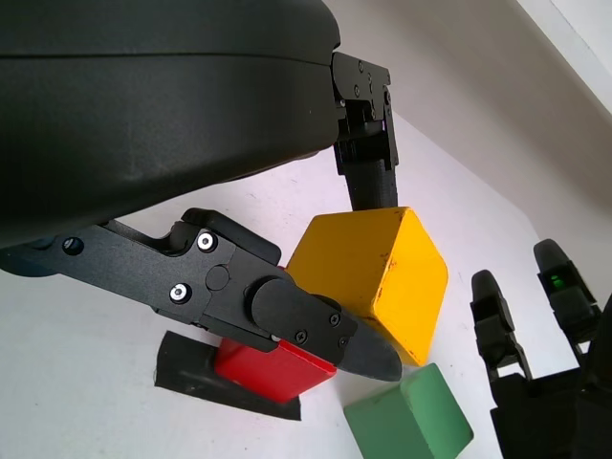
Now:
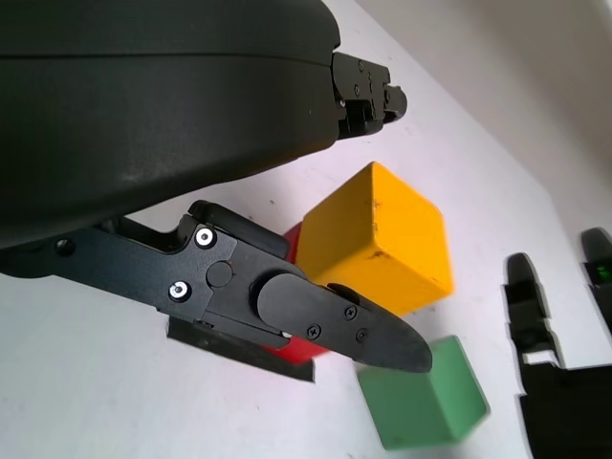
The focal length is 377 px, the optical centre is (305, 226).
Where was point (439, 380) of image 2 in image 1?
[419, 407]
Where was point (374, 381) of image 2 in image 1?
[360, 414]
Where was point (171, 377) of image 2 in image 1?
[160, 423]
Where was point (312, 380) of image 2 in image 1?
[299, 418]
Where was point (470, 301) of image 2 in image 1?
[455, 330]
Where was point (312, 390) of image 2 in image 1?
[299, 428]
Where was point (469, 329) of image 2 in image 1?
[455, 357]
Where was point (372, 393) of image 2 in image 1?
[359, 427]
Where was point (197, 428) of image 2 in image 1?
out of view
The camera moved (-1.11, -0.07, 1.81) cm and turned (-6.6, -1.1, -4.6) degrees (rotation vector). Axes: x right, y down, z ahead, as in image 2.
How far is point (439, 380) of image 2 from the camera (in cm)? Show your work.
In image 1: (419, 407)
Lens distortion: small
Corrected for the turn = (419, 407) rotated by (6.6, 1.1, 4.6) degrees = (409, 365)
Disparity in x = 409 − 439 = -30 px
Pixels from centre = 409 − 305 = 104 px
Depth = (focal length × move right − pixels from centre × move ahead) / disparity = (377 × (-1.11) − 104 × 1.81) / (-30) = (-418.47 − 188.24) / (-30) = -606.71 / (-30) = 20.2 cm
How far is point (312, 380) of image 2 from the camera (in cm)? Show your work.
In image 1: (299, 418)
Lens distortion: small
Corrected for the turn = (299, 418) rotated by (6.6, 1.1, 4.6) degrees = (293, 365)
Disparity in x = 293 − 312 = -19 px
Pixels from centre = 293 − 305 = -12 px
Depth = (focal length × move right − pixels from centre × move ahead) / disparity = (377 × (-1.11) − (-12) × 1.81) / (-19) = (-418.47 − (-21.72)) / (-19) = -396.75 / (-19) = 20.9 cm
